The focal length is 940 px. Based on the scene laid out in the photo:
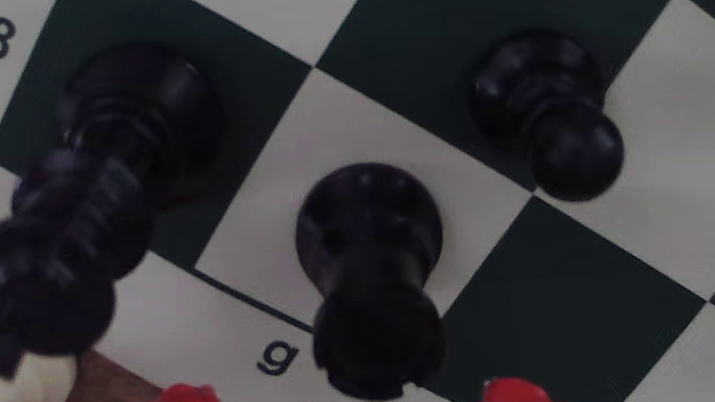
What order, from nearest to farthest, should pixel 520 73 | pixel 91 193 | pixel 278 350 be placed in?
1. pixel 91 193
2. pixel 520 73
3. pixel 278 350

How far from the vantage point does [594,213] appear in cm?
13.6

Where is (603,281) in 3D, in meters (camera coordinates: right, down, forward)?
(0.038, 0.012, 0.141)

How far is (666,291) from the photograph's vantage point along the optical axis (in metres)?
0.142

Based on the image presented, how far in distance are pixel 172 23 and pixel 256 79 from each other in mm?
14

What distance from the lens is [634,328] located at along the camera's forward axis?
5.71 inches

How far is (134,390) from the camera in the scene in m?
0.150

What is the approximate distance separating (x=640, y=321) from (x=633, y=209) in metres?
0.020

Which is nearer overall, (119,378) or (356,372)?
(356,372)

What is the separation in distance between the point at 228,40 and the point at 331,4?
1.5 centimetres

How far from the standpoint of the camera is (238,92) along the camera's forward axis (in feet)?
0.420

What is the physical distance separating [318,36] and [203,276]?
41 mm

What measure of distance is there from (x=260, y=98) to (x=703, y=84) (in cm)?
6.3

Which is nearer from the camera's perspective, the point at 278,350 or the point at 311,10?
the point at 311,10

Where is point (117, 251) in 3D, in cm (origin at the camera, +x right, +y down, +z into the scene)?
(-2.5, 0.5, 9.6)

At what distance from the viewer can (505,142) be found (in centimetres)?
12.5

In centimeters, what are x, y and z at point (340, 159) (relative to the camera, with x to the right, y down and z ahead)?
(-0.2, -0.6, 13.2)

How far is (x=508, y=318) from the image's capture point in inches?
5.65

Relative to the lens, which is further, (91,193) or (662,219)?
(662,219)

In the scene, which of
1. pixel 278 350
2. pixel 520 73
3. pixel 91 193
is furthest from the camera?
pixel 278 350

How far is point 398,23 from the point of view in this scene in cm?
12.4

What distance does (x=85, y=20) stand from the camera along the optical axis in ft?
0.403
